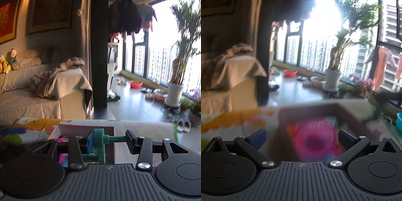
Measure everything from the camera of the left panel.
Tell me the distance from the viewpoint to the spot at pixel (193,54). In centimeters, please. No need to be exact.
133

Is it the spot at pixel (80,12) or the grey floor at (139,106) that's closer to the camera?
spot at pixel (80,12)

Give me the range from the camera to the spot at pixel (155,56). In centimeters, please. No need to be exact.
250

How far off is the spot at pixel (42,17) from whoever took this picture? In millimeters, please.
1237

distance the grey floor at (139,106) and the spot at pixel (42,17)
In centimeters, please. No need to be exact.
213

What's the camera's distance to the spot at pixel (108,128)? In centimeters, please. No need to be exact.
35

